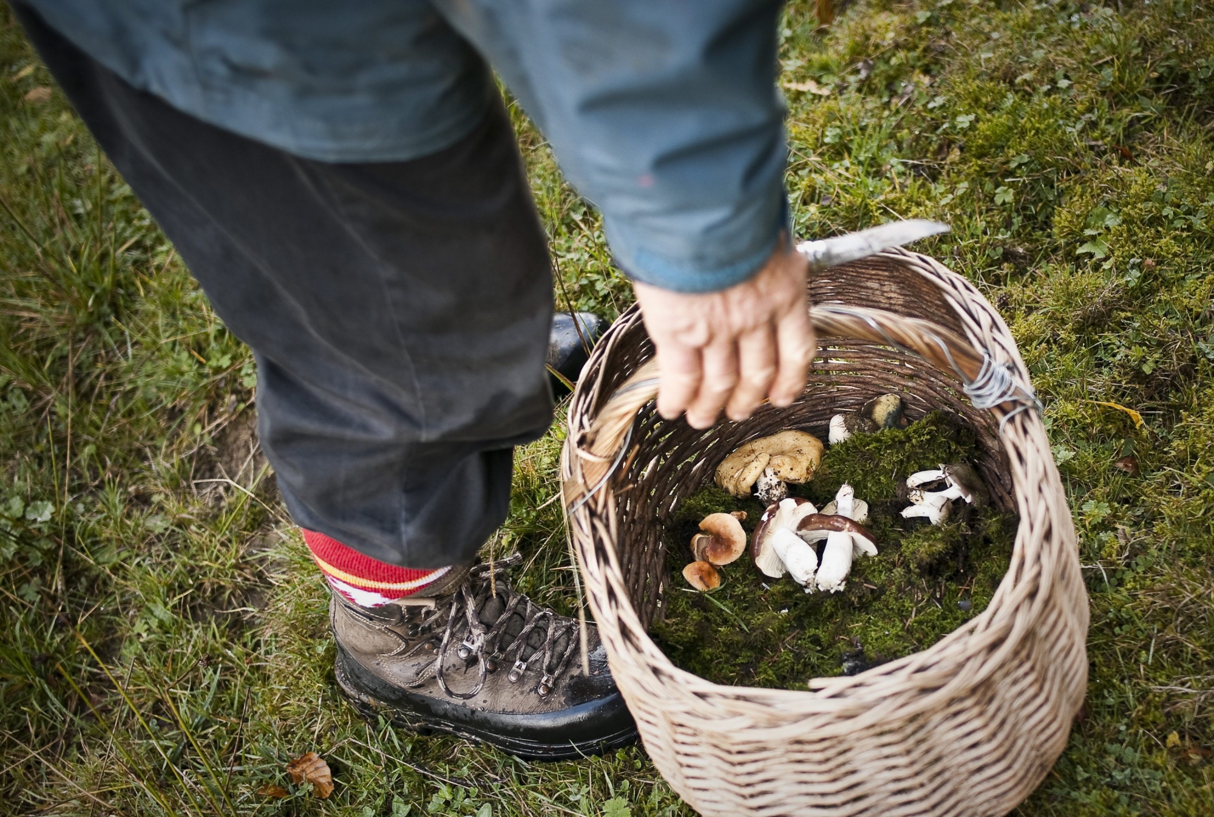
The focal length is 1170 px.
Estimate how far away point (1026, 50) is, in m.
1.447
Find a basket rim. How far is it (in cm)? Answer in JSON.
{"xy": [901, 672], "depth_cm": 79.7}
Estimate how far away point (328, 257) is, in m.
0.804
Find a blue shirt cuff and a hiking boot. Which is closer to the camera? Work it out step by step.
Blue shirt cuff: pixel (703, 270), depth ≈ 70.4 cm
Hiking boot: pixel (482, 670), depth ≈ 114.9 cm
Depths: 70.4 < 114.9
Closer: blue shirt cuff
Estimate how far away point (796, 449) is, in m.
1.183
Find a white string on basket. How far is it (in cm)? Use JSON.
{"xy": [999, 389], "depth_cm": 88.6}
